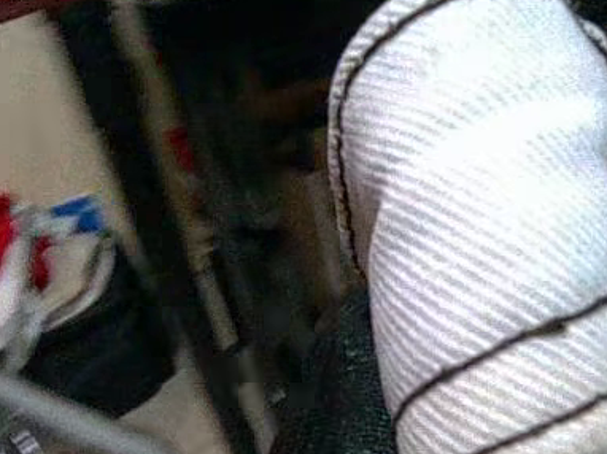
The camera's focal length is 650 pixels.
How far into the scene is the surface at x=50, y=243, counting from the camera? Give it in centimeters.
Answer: About 125.1 cm
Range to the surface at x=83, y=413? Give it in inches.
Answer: About 31.7 in
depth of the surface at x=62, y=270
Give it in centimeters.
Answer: About 119.9 cm
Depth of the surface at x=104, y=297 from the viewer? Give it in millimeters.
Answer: About 1174 mm
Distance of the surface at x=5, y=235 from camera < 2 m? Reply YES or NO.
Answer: YES
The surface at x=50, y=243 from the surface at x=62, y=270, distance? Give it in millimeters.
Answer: About 80 mm
